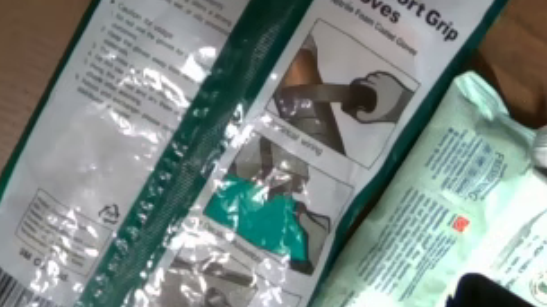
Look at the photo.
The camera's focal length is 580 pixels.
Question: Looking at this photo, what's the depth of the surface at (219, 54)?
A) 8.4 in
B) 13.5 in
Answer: A)

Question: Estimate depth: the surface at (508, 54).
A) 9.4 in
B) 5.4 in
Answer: A)

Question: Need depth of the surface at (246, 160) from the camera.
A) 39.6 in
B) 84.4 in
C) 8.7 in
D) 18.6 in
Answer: C)

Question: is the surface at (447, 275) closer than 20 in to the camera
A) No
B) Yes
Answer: B)

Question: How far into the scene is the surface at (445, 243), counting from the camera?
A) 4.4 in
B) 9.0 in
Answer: B)

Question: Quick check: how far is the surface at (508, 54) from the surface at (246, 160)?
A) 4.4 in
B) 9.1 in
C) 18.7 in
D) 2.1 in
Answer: A)

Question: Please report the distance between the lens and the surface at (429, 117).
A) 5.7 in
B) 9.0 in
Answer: B)

